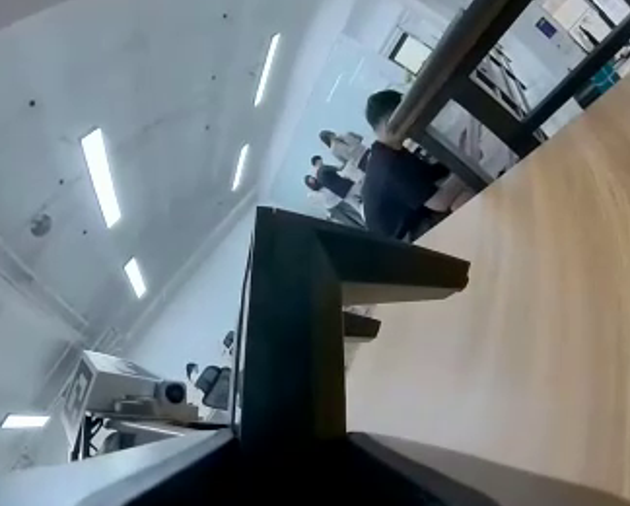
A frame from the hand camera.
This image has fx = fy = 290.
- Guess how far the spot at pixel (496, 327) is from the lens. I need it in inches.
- about 14.3 inches
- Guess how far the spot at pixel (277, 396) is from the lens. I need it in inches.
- about 3.5 inches
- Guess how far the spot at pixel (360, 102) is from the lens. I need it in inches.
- about 190.9 inches
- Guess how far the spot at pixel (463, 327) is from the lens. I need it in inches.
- about 16.9 inches
